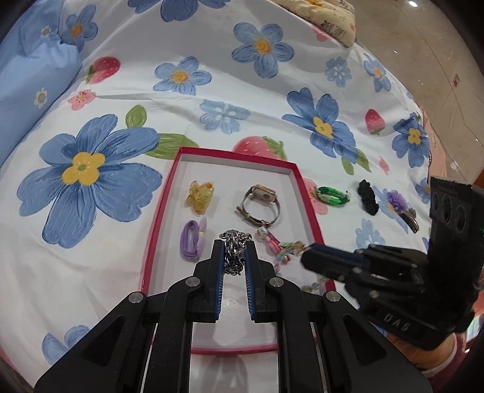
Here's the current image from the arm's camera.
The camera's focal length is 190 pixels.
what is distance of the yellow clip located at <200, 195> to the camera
24.7cm.
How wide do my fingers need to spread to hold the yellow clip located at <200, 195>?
3.0cm.
